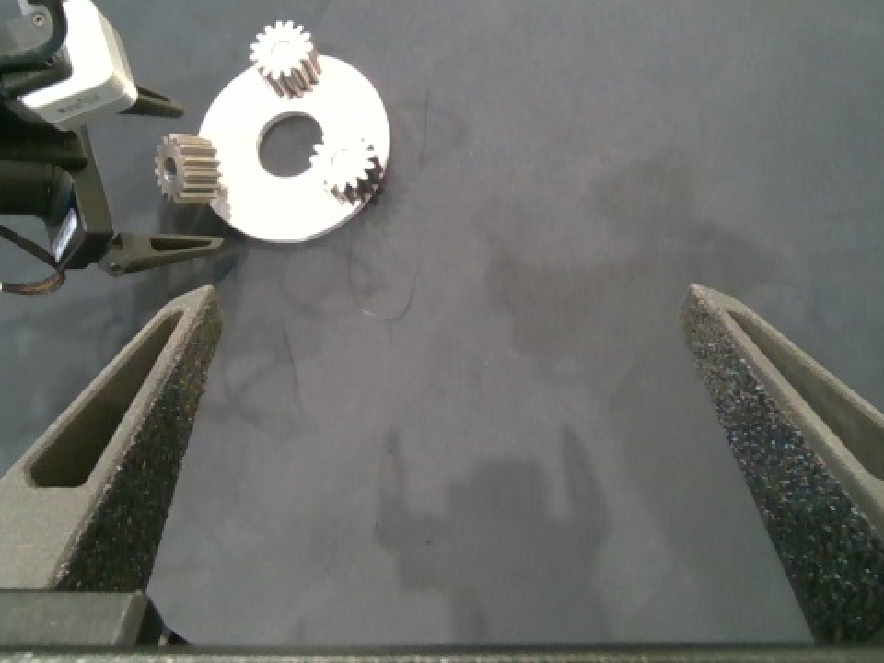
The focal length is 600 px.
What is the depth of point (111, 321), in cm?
41.6
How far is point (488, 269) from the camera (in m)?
0.378
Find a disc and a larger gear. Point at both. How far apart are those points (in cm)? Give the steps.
Disc: pixel (266, 207), depth ≈ 40.1 cm
Larger gear: pixel (188, 170), depth ≈ 37.8 cm
Offset across the image ≈ 4.8 cm
Depth offset = 40.1 - 37.8 = 2.3 cm
Distance = √(offset across the image² + depth offset²) = √(4.8² + 2.3²) = 5.3 cm
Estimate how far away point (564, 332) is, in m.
0.364
